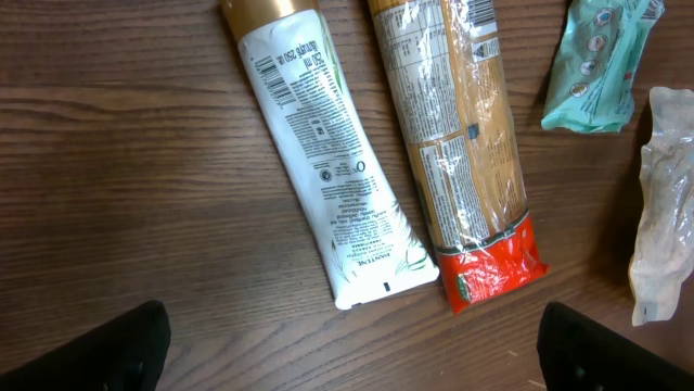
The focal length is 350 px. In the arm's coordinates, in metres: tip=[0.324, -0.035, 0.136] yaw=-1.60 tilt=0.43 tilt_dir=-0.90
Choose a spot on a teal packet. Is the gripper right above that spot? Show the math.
Teal packet: pixel (589, 108)
Going straight down, the gripper lands at: (273, 207)
Error right in the image ≈ 0.236 m
Error up in the image ≈ 0.070 m
Image right, in the arm's axes = (cos(yaw), sin(yaw)) = (cos(-1.60), sin(-1.60)) = (-0.029, -1.000)
Image up, in the arm's axes = (-sin(yaw), cos(yaw)) = (1.000, -0.029)
Move = error right × image right + error up × image up = 0.236 × (-0.029, -1.000) + 0.070 × (1.000, -0.029) = (0.063, -0.238) m
Goal = tip + move = (0.324, -0.035) + (0.063, -0.238) = (0.387, -0.273) m
Length of the move = √(0.063² + (-0.238)²) = 0.246 m
Lined up (within 0.02 m)? 0.246 ≥ 0.02, so no
